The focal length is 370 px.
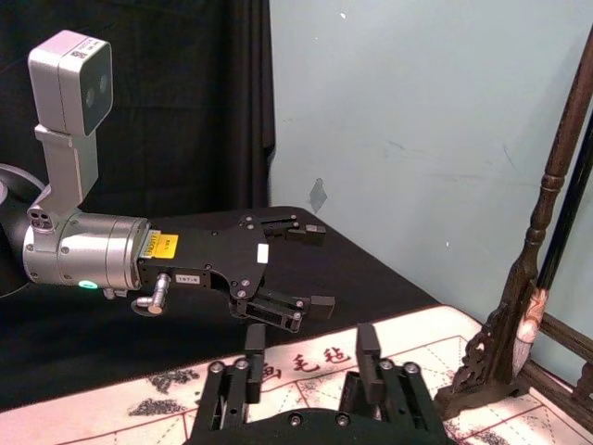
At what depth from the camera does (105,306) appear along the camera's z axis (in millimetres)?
438

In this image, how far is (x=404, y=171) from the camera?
1.758ft

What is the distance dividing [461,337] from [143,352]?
0.34m

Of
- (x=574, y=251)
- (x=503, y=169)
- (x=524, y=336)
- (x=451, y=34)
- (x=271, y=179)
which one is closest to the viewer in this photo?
(x=524, y=336)

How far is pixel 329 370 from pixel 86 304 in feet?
0.99

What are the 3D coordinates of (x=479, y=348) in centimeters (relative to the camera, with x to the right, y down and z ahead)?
(15.5, 10.5, 30.2)

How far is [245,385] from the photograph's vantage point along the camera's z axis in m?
0.13

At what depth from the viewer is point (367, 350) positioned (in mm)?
143

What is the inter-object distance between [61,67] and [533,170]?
15.95 inches

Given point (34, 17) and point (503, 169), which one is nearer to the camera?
point (503, 169)

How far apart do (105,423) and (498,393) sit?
33.4 centimetres

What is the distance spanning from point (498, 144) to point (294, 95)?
1.666 ft

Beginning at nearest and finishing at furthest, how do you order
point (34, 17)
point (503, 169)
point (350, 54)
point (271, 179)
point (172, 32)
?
point (503, 169) < point (350, 54) < point (34, 17) < point (172, 32) < point (271, 179)

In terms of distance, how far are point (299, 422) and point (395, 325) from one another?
0.35m

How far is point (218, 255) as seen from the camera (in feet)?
0.93

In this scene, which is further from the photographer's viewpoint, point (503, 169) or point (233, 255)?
point (503, 169)

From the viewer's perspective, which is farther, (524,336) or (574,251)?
(574,251)

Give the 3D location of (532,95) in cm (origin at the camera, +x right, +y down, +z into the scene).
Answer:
(23.9, -12.8, 36.3)

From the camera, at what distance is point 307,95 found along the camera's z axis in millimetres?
760

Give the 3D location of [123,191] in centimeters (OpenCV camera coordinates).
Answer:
(-39.5, -7.2, 84.1)

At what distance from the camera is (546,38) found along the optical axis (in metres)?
0.35

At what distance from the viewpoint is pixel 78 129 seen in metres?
0.19

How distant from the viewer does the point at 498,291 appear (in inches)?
16.24
